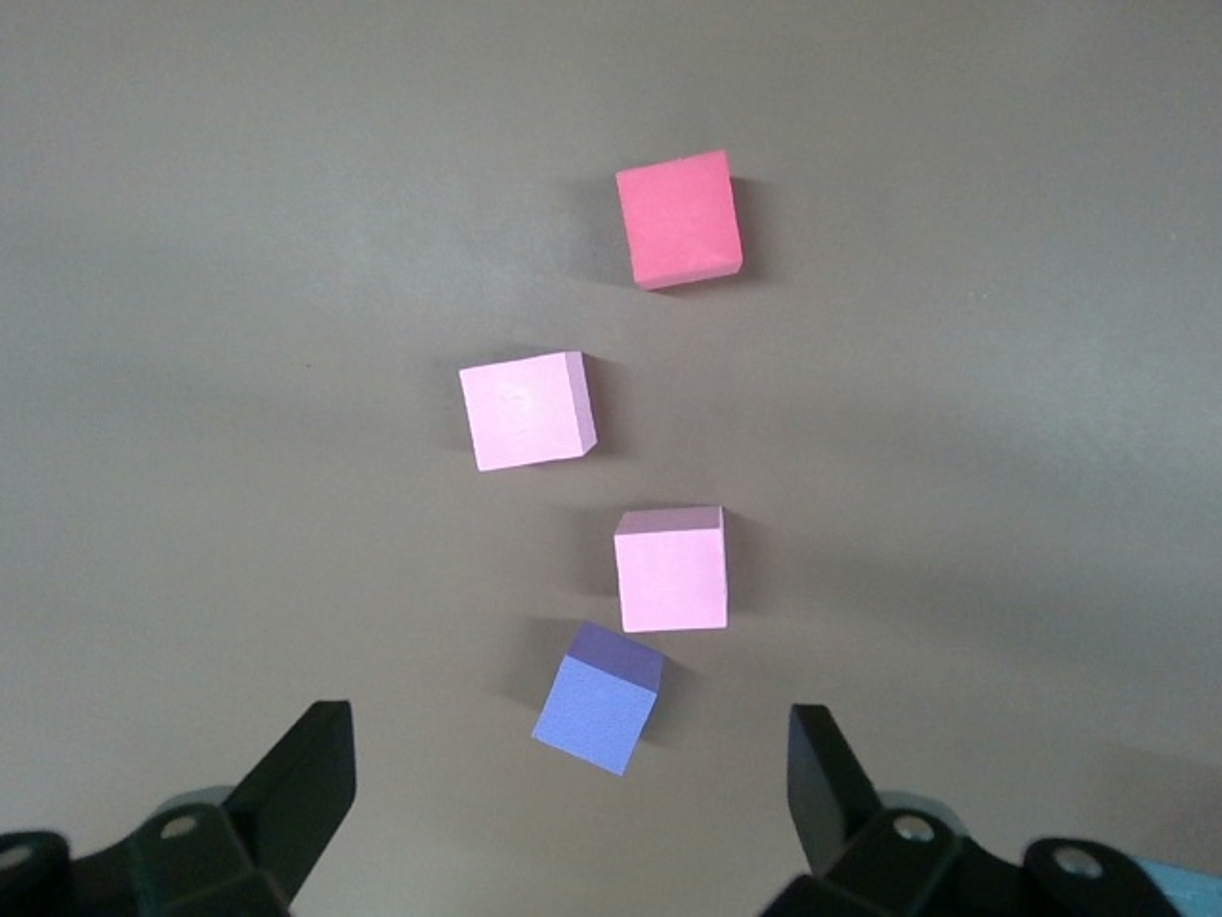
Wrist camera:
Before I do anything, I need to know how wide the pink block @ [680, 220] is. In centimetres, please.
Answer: 5.8 centimetres
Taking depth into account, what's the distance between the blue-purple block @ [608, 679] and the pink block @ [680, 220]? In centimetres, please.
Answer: 26.7 centimetres
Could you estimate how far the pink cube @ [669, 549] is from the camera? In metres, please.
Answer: 0.428 metres
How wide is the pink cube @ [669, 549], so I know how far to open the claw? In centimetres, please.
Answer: 6.1 centimetres
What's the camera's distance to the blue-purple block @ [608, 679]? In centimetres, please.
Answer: 44.6 centimetres
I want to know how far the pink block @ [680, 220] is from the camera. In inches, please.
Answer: 15.6 inches
